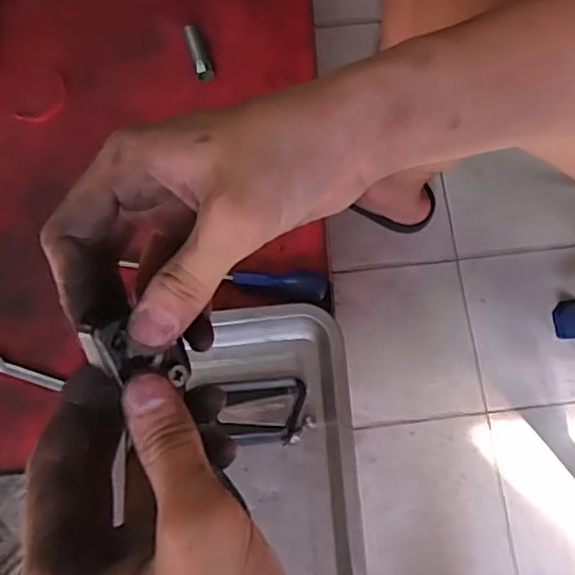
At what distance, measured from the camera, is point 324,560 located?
577 mm

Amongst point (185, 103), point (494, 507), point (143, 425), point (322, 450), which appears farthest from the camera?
point (494, 507)

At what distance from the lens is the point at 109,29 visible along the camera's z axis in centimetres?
71.1

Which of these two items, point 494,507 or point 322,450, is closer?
point 322,450

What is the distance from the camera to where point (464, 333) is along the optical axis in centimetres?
79.5

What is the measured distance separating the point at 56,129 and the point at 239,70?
0.216 metres

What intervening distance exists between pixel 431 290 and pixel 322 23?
1.503ft

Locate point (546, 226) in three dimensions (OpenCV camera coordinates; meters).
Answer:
(0.362, -0.086, 0.811)

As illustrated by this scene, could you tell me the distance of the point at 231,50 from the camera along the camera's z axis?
689mm

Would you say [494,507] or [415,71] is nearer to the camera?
[415,71]

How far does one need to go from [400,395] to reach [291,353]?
0.729 feet

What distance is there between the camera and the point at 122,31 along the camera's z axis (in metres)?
0.710

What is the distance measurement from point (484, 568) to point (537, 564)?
0.206 feet

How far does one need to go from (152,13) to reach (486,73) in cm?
58.3

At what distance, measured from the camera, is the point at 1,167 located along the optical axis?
68.2cm

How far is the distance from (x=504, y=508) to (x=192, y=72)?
0.634 metres

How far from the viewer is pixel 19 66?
0.715 meters

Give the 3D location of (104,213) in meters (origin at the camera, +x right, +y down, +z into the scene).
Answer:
(-0.067, -0.029, 0.230)

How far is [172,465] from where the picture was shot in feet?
0.642

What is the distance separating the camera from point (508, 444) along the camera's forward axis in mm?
760

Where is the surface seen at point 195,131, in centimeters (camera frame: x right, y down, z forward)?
(-3.3, -5.7, 21.7)

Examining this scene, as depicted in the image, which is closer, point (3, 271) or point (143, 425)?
point (143, 425)

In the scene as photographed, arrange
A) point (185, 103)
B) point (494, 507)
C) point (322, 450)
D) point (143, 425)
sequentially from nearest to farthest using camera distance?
point (143, 425), point (322, 450), point (185, 103), point (494, 507)
